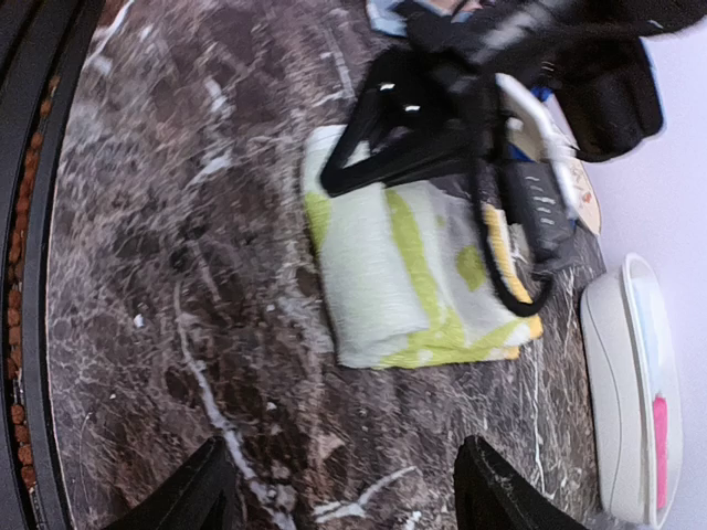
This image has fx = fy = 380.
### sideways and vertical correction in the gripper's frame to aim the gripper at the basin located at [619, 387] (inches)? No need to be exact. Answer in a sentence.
To center the basin located at [619, 387] on the tool axis, the gripper moves 12 inches right and 7 inches down.

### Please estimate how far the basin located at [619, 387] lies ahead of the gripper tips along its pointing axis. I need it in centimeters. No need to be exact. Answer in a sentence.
The approach depth from the fingertips to the basin located at [619, 387] is about 18 centimeters.

